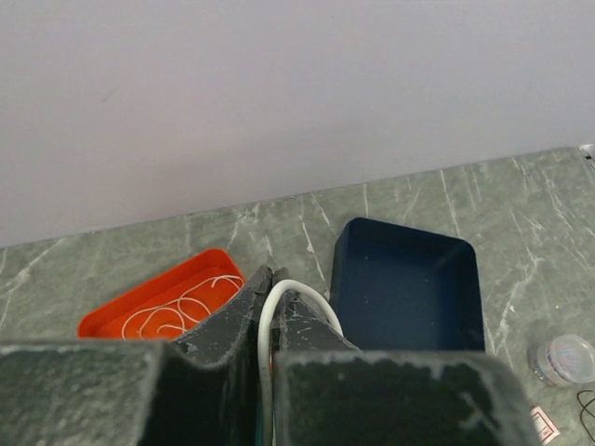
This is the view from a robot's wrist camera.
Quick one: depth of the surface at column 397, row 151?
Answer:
~61.3 centimeters
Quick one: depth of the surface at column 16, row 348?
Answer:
~3.4 centimeters
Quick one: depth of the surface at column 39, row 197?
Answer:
~45.3 centimeters
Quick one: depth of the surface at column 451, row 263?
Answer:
~58.7 centimeters
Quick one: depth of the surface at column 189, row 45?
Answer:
~35.7 centimeters
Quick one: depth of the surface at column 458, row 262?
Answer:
~57.6 centimeters
